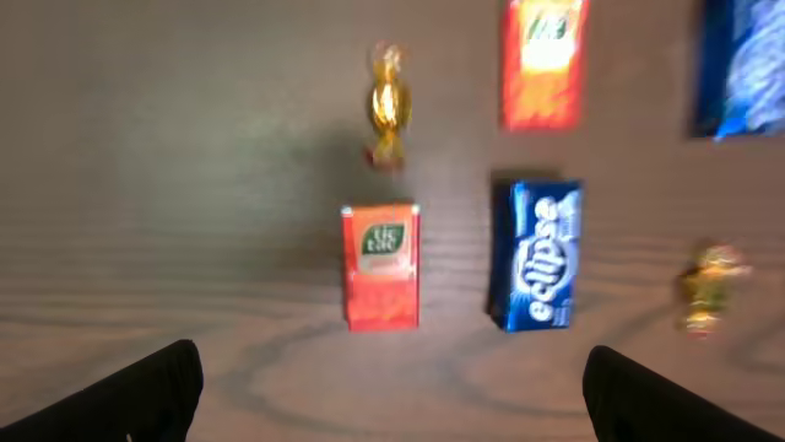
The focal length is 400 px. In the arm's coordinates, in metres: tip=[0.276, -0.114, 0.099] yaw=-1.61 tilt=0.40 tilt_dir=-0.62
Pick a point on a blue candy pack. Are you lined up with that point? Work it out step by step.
Blue candy pack: at (535, 204)
Spot straight below the gripper: (352, 271)
Offset right in the picture ≈ 0.085 m
Offset up in the picture ≈ 0.032 m
Picture right, in the arm's axes = (cos(yaw), sin(yaw)) = (cos(-1.61), sin(-1.61)) = (-0.039, -0.999)
Picture up, in the arm's axes = (-sin(yaw), cos(yaw)) = (0.999, -0.039)
Move = offset right · picture right + offset up · picture up = 0.085 · (-0.039, -0.999) + 0.032 · (0.999, -0.039) = (0.029, -0.086) m
New position = tip + move = (0.276, -0.114) + (0.029, -0.086) = (0.305, -0.200) m
Length of the move = √(0.029² + (-0.086)²) = 0.091 m
Lined up (within 0.02 m)? 0.091 ≥ 0.02, so no
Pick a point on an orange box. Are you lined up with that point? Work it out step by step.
Orange box: at (383, 226)
Spot straight below the gripper: (352, 271)
Offset right in the picture ≈ 0.015 m
Offset up in the picture ≈ 0.022 m
Picture right, in the arm's axes = (cos(yaw), sin(yaw)) = (cos(-1.61), sin(-1.61)) = (-0.039, -0.999)
Picture up, in the arm's axes = (-sin(yaw), cos(yaw)) = (0.999, -0.039)
Move = offset right · picture right + offset up · picture up = 0.015 · (-0.039, -0.999) + 0.022 · (0.999, -0.039) = (0.021, -0.016) m
New position = tip + move = (0.276, -0.114) + (0.021, -0.016) = (0.297, -0.130) m
Length of the move = √(0.021² + (-0.016)²) = 0.026 m
Lined up (within 0.02 m)? 0.026 ≥ 0.02, so no
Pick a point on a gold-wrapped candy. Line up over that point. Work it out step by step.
Gold-wrapped candy: at (390, 98)
Spot straight below the gripper: (352, 271)
Offset right in the picture ≈ 0.020 m
Offset up in the picture ≈ 0.081 m
Picture right, in the arm's axes = (cos(yaw), sin(yaw)) = (cos(-1.61), sin(-1.61)) = (-0.039, -0.999)
Picture up, in the arm's axes = (-sin(yaw), cos(yaw)) = (0.999, -0.039)
Move = offset right · picture right + offset up · picture up = 0.020 · (-0.039, -0.999) + 0.081 · (0.999, -0.039) = (0.080, -0.023) m
New position = tip + move = (0.276, -0.114) + (0.080, -0.023) = (0.356, -0.137) m
Length of the move = √(0.080² + (-0.023)²) = 0.083 m
Lined up already (within 0.02 m)? 0.083 ≥ 0.02, so no
